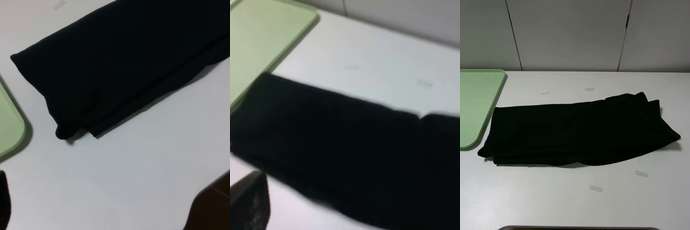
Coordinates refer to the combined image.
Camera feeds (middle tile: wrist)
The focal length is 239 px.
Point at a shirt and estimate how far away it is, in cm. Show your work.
Pixel: (360, 148)
Edge pixels: (348, 216), (373, 103)
Span in the image = √((373 − 348)² + (216 − 103)²) = 116 px
Actual span ≈ 19.5 cm
Depth = focal length × actual span ÷ span in the image = 239 × 19.5 ÷ 116 = 40.2 cm
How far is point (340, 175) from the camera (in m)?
0.365
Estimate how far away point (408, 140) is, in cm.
39.3
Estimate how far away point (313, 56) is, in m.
0.552
